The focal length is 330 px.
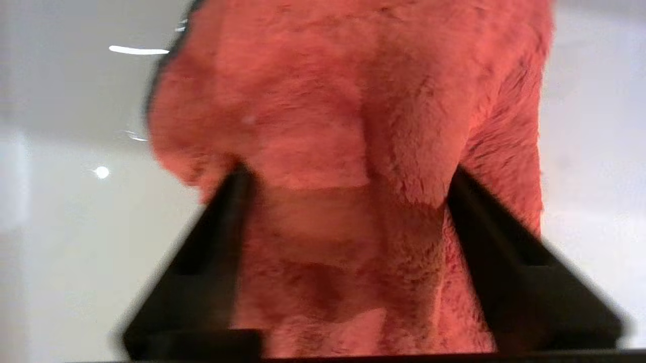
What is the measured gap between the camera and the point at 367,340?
11.6cm

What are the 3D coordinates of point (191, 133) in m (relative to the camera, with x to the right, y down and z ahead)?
(-0.045, -0.016, 0.108)

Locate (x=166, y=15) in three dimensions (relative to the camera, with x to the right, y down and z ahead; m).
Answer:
(-0.059, -0.062, 0.119)

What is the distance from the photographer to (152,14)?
4.66 inches

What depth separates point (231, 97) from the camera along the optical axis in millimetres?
105

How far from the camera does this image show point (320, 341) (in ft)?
0.377

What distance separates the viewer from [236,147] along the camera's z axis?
107 millimetres

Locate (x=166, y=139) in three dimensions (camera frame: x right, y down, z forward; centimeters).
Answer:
(-5.4, -1.4, 10.9)

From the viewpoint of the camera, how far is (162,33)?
0.120m

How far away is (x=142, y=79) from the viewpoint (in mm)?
123

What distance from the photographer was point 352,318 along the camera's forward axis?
0.115 meters

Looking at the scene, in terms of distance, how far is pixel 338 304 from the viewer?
0.376 ft
